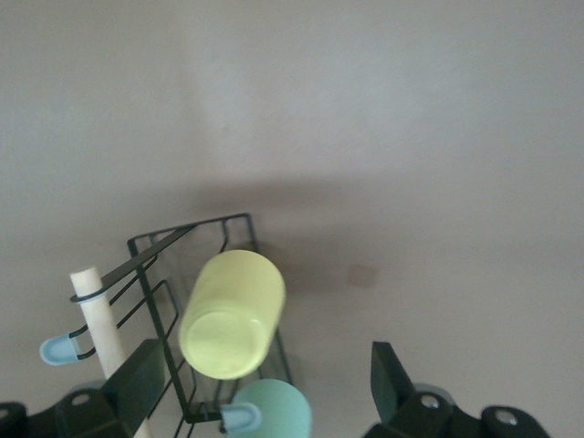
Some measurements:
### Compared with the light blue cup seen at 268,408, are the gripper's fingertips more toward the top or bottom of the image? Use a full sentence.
The gripper's fingertips are closer to the top edge than the light blue cup seen at 268,408.

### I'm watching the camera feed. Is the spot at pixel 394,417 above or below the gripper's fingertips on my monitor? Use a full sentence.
The spot at pixel 394,417 appears below the gripper's fingertips in the camera image.

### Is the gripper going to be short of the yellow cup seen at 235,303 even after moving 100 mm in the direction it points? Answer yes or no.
No

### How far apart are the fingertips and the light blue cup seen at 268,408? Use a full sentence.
The distance from the fingertips to the light blue cup seen at 268,408 is 0.183 m.

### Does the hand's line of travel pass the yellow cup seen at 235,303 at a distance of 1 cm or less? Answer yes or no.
No

